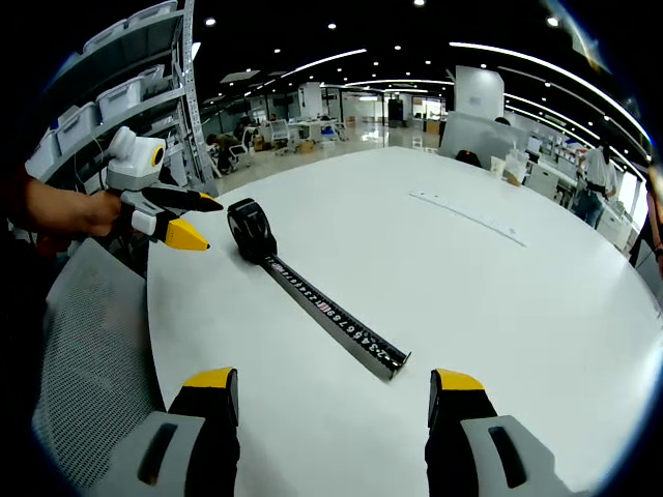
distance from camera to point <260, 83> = 161.2 in
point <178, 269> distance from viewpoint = 12.7 in
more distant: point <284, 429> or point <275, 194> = Point <275, 194>
